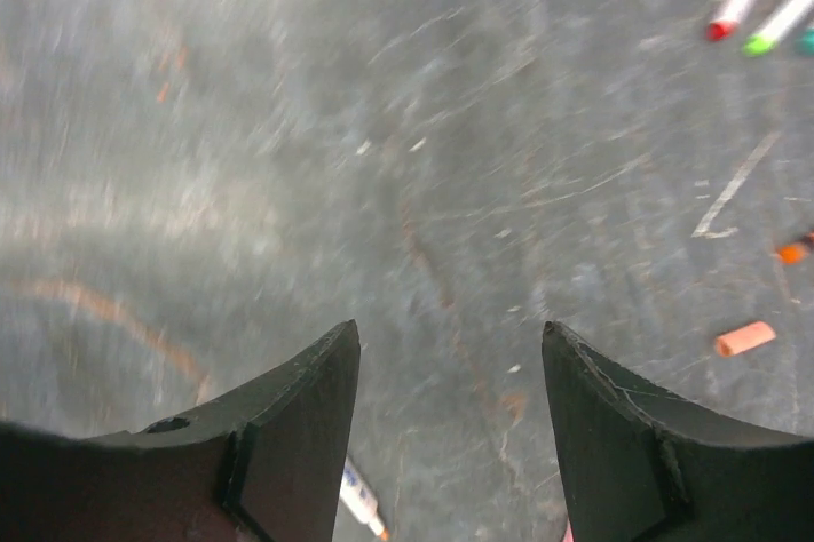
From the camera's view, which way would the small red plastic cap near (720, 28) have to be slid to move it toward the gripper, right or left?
Left.
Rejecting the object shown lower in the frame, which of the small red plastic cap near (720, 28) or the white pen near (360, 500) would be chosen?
The small red plastic cap.
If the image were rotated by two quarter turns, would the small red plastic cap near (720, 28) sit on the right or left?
Left.
